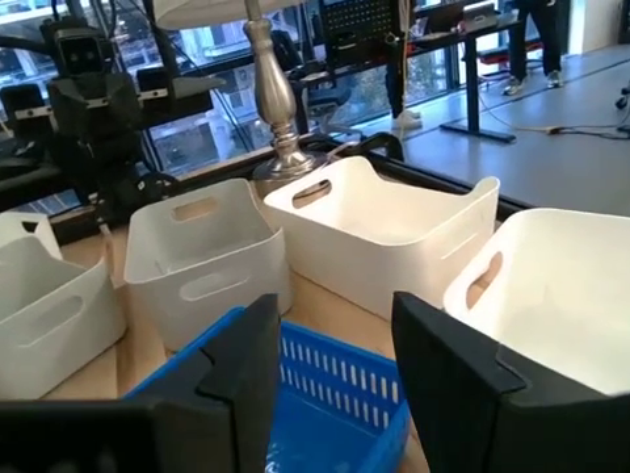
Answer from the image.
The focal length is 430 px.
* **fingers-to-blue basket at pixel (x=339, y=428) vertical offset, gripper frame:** down 157 mm
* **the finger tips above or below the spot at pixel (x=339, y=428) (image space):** above
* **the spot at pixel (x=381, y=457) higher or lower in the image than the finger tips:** lower
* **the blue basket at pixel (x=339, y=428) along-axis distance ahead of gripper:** 117 mm
